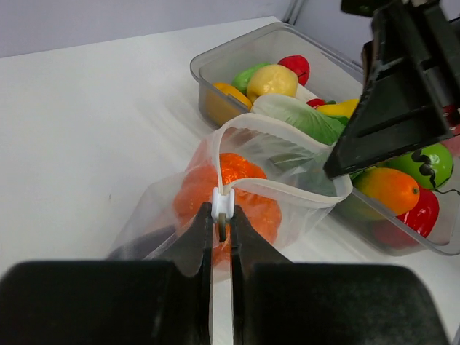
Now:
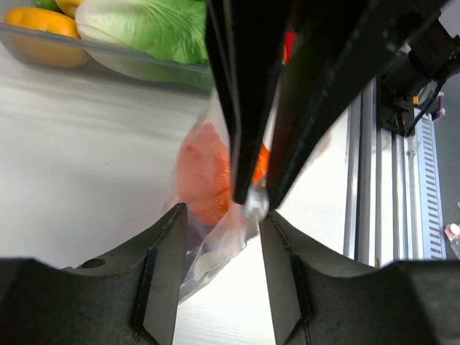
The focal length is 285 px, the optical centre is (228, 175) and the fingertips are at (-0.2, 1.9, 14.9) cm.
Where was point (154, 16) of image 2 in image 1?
[312, 121]
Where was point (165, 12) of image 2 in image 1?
[323, 122]
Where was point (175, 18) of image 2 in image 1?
[328, 130]
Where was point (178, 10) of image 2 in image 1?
[333, 126]
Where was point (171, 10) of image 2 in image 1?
[327, 123]
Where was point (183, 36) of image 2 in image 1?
[329, 142]
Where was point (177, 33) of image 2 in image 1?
[325, 139]
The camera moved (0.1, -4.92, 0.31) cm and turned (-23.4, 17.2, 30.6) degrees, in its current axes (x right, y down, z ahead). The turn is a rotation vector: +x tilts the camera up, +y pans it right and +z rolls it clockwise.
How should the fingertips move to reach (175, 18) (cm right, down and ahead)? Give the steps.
In image 1: (328, 130)
Lens distortion: small
Without the rotation = (328, 130) rotated by (23.4, -17.2, -30.6) degrees = (176, -26)
Parallax in y = -26 − 18 = -44 px
Pixels from centre = -26 − 175 = -201 px
Depth = (focal length × move down − pixels from centre × move ahead) ÷ parallax = (285 × (-4.92) − (-201) × 0.31) ÷ (-44) = (-1402.2 − (-62.31)) ÷ (-44) = -1339.89 ÷ (-44) = 30.5 cm
Right of the camera ≈ -5.8 cm
Down from the camera ≈ -17.1 cm
From the fingertips = (right, down, depth) − fingertips = (-5.8, -17.1, 30.5) − (-0.2, 1.9, 14.9) = (-5.6, -19.0, 15.6) cm
Would closing now pinch that exact spot? no
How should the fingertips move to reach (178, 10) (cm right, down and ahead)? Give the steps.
In image 1: (333, 126)
Lens distortion: small
Without the rotation = (333, 126) rotated by (23.4, -17.2, -30.6) degrees = (179, -34)
Parallax in y = -34 − 10 = -44 px
Pixels from centre = -34 − 175 = -209 px
Depth = (focal length × move down − pixels from centre × move ahead) ÷ parallax = (285 × (-4.92) − (-209) × 0.31) ÷ (-44) = (-1402.2 − (-64.79)) ÷ (-44) = -1337.41 ÷ (-44) = 30.4 cm
Right of the camera ≈ -5.4 cm
Down from the camera ≈ -17.8 cm
From the fingertips = (right, down, depth) − fingertips = (-5.4, -17.8, 30.4) − (-0.2, 1.9, 14.9) = (-5.2, -19.7, 15.5) cm
Would closing now pinch that exact spot? no
